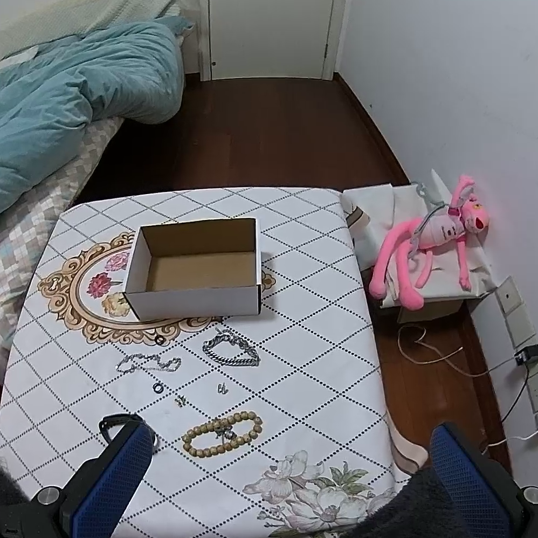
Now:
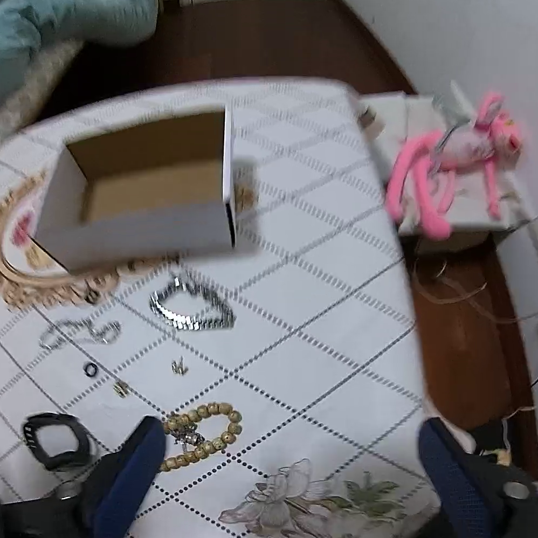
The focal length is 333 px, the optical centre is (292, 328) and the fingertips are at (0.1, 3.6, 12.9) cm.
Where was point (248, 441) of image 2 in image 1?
[266, 437]
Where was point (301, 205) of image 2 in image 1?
[304, 285]
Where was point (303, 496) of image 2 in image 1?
[301, 476]
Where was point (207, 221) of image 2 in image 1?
[243, 297]
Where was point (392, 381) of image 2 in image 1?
[361, 403]
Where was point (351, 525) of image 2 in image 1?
[335, 499]
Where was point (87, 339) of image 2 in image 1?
[155, 368]
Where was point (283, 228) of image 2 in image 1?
[292, 301]
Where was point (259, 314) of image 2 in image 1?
[275, 357]
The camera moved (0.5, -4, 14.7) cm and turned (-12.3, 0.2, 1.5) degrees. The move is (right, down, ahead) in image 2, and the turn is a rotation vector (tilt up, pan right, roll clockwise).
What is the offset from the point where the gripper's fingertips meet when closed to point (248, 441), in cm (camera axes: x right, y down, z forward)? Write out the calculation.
In image 1: (266, 437)
Lens distortion: small
With the camera's turn undone = (266, 437) rotated by (12.3, -0.2, -1.5) degrees = (268, 363)
Shift in y = 363 - 441 = -78 px
Pixels from centre = 363 - 328 = 35 px
Depth = (focal length · move down - pixels from centre · move ahead) / shift = (333 · (-4) - 35 · 14.7) / (-78) = (-1332 - 514.5) / (-78) = -1846.5 / (-78) = 23.7 cm
Right of the camera ≈ -3.2 cm
Down from the camera ≈ 8.4 cm
Offset = (right, down, depth) - fingertips = (-3.2, 8.4, 23.7) - (0.1, 3.6, 12.9) = (-3.3, 4.8, 10.8) cm
Would the fingertips close on that exact spot? no
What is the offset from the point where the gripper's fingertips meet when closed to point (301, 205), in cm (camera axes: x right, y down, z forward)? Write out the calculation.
In image 1: (304, 285)
Lens distortion: small
With the camera's turn undone = (304, 285) rotated by (12.3, -0.2, -1.5) degrees = (301, 209)
Shift in y = 209 - 205 = 4 px, too small to triangulate
Estimated depth ≈ 30.2 cm
Right of the camera ≈ 0.9 cm
Down from the camera ≈ -11.7 cm
Offset = (right, down, depth) - fingertips = (0.9, -11.7, 30.2) - (0.1, 3.6, 12.9) = (0.8, -15.3, 17.3) cm
Would the fingertips close on that exact spot? no
